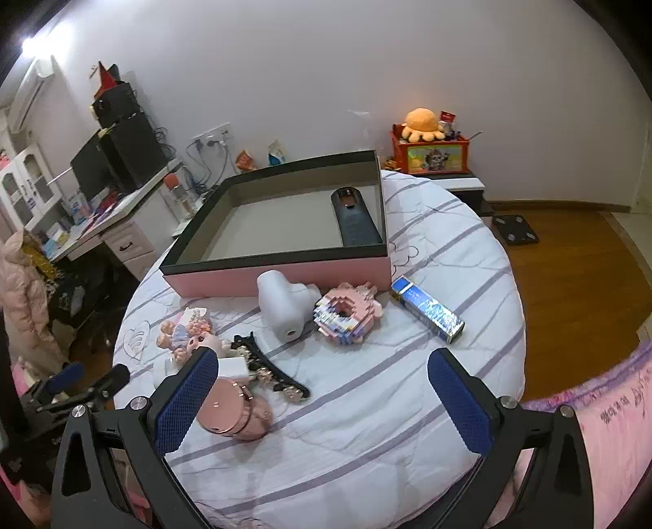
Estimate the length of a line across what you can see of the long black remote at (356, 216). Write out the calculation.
True size ≈ 4.2 cm
Edges: (337, 222), (369, 213)
Size in pixels = √((369 - 337)² + (222 - 213)²) = 33 px
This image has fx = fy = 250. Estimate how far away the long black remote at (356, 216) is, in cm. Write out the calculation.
Distance = focal length × true size / size in pixels = 250 × 4.2 / 33 = 31.8 cm
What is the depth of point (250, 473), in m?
0.151
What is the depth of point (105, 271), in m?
1.302
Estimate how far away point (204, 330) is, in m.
0.233
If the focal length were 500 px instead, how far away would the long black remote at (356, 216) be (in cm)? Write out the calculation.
Distance = focal length × true size / size in pixels = 500 × 4.2 / 33 = 63.6 cm
